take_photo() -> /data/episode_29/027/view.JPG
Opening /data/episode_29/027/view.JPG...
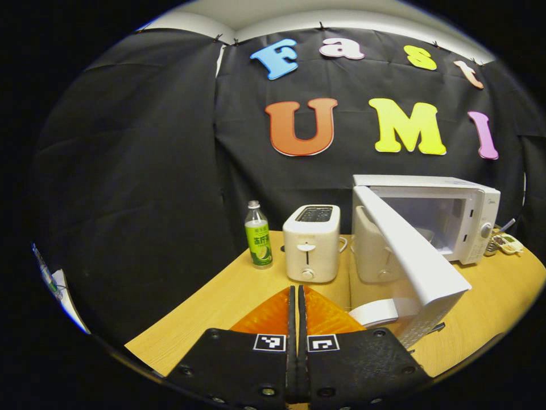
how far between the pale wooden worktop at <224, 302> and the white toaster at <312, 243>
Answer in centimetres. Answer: 24.1 centimeters
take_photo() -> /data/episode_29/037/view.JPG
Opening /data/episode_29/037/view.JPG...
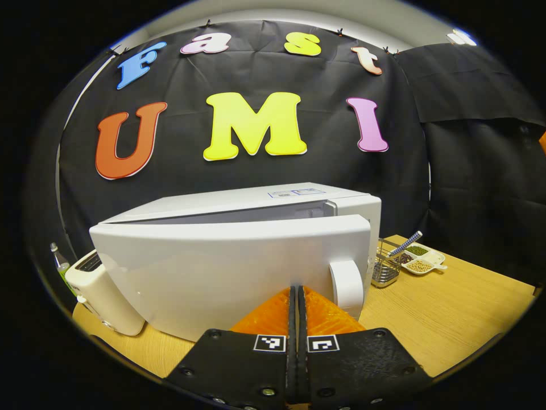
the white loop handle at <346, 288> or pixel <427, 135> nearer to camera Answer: The white loop handle at <346, 288>
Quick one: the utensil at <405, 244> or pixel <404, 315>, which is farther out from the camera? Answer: The utensil at <405, 244>
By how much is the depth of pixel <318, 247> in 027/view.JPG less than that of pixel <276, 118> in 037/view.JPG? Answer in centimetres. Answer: 20.9 centimeters
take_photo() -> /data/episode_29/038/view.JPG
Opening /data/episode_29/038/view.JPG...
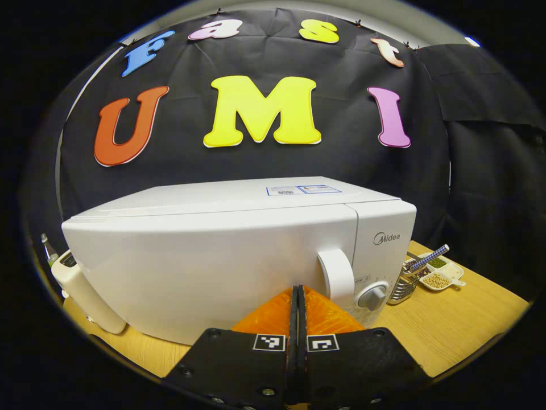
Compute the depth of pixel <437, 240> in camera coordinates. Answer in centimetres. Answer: 56.9 centimeters
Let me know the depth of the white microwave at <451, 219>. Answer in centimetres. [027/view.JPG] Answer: 29.9 centimeters
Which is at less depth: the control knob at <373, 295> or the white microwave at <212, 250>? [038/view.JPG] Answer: The white microwave
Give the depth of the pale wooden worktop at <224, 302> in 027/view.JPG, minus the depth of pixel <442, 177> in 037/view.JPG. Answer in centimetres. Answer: -25.2 centimeters
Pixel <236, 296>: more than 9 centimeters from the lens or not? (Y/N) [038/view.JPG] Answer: Y
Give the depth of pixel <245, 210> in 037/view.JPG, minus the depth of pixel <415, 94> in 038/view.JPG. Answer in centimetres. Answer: -26.9 centimeters
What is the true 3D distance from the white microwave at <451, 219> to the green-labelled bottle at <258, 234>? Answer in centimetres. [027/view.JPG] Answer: 51.4 centimeters
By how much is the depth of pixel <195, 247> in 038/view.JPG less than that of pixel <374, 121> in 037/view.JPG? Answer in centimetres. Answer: 48.9 centimeters
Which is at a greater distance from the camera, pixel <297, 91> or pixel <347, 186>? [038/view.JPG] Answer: Pixel <297, 91>
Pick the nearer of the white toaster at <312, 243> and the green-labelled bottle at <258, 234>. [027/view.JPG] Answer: The white toaster
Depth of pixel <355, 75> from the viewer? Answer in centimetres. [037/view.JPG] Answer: 57.3 centimeters
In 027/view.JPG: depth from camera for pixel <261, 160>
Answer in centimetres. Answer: 72.0 centimeters
